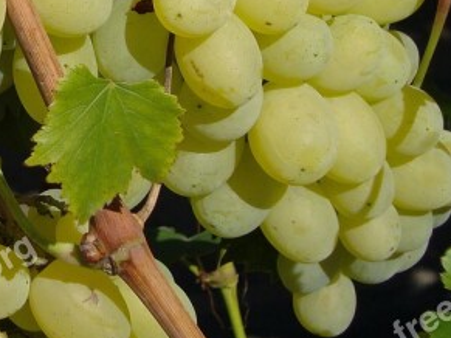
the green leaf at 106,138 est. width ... 3.2 cm.
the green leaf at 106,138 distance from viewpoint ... 32.2 cm.
